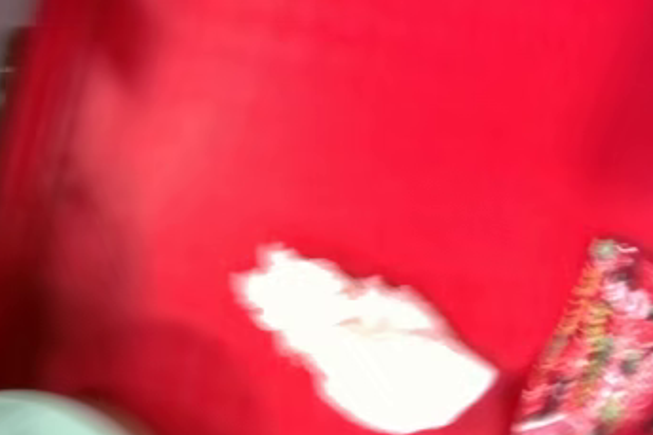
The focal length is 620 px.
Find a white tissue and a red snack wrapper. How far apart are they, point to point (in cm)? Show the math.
White tissue: pixel (365, 335), depth ≈ 22.9 cm
Red snack wrapper: pixel (652, 329), depth ≈ 22.5 cm
Gap across the image ≈ 10.5 cm
Depth gap = 22.9 - 22.5 = 0.4 cm
Distance = √(gap across the image² + depth gap²) = √(10.5² + 0.4²) = 10.5 cm
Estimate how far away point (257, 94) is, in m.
0.25
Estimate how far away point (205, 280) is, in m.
0.25
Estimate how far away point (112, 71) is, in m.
0.25
